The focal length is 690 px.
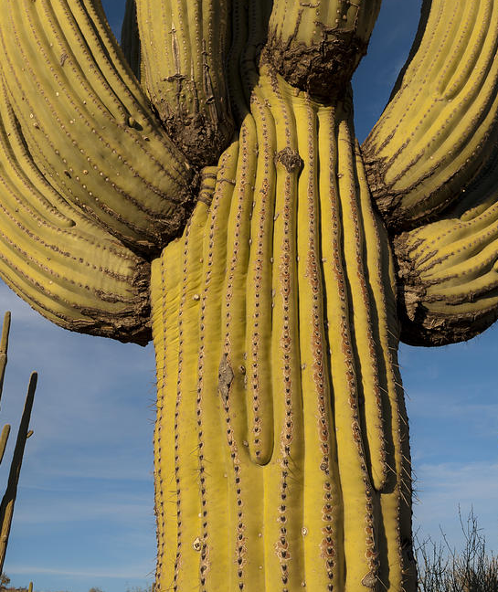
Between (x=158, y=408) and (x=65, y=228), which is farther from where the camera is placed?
(x=65, y=228)

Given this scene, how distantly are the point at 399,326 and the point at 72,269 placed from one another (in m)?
1.71

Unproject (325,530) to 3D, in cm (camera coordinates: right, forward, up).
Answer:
(26, 229, -79)

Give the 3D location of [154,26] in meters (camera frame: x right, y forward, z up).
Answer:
(-0.46, 3.35, 1.31)

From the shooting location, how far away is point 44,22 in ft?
10.7

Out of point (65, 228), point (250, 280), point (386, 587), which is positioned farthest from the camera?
point (65, 228)

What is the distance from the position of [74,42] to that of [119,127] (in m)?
0.47

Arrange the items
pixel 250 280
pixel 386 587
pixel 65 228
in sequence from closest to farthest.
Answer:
pixel 386 587 < pixel 250 280 < pixel 65 228

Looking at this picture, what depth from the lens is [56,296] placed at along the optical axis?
3614mm

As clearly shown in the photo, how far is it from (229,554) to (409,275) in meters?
1.70

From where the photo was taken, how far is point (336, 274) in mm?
2799

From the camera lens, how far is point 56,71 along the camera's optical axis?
316 cm

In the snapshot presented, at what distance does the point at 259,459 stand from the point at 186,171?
1.46m

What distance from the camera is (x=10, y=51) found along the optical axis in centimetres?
332

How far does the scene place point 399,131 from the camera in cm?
343

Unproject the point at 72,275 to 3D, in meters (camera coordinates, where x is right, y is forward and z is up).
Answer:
(-0.92, 3.58, 0.11)

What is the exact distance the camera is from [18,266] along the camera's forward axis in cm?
372

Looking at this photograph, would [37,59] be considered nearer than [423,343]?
Yes

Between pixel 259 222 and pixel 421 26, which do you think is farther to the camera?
pixel 421 26

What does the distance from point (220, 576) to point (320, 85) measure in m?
2.36

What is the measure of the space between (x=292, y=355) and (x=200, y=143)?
48.6 inches

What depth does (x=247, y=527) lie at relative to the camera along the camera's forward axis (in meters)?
2.36

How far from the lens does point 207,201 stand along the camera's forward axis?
10.6 feet
